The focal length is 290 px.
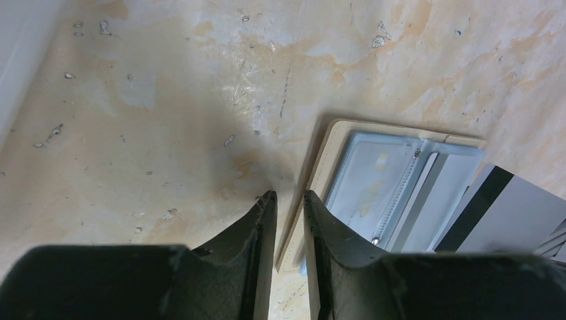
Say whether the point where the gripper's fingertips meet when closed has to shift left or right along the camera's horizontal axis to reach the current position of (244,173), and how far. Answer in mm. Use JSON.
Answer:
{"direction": "left", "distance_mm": 21}

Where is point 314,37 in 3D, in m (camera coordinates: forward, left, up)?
(0.123, -0.011, 0.053)

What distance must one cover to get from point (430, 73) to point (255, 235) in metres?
0.14

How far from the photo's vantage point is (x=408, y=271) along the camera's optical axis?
0.03 meters

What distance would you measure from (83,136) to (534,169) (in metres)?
0.39

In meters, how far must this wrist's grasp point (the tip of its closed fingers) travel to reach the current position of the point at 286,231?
0.03

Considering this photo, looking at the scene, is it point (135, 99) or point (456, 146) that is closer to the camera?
point (135, 99)

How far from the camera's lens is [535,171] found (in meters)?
0.31

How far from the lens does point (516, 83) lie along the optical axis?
213 mm

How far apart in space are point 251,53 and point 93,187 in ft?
0.26

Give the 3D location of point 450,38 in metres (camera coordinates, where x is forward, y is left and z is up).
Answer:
(0.161, -0.091, 0.069)

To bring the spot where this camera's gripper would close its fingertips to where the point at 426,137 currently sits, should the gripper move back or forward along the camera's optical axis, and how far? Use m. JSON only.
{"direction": "forward", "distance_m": 0.037}

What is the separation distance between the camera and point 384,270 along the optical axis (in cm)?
3.9

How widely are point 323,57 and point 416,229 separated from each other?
0.16m

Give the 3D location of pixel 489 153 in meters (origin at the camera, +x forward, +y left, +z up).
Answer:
(0.242, -0.171, 0.005)

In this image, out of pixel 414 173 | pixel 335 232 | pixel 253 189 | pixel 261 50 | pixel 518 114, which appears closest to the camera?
pixel 335 232

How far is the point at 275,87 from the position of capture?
0.13 metres

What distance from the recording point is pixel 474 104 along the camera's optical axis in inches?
7.87

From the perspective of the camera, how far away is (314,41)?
0.407 feet

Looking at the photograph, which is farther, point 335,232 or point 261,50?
point 261,50

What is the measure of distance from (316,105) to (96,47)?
90 mm

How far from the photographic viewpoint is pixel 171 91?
0.11m

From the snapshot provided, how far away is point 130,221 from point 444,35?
0.18m

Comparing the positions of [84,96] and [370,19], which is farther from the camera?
[370,19]

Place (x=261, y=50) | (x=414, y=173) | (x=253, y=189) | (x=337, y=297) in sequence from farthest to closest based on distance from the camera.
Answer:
(x=414, y=173) → (x=253, y=189) → (x=261, y=50) → (x=337, y=297)

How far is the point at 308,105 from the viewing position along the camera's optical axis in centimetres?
13.8

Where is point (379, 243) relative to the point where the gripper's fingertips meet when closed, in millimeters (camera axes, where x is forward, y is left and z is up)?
(58, -66, -41)
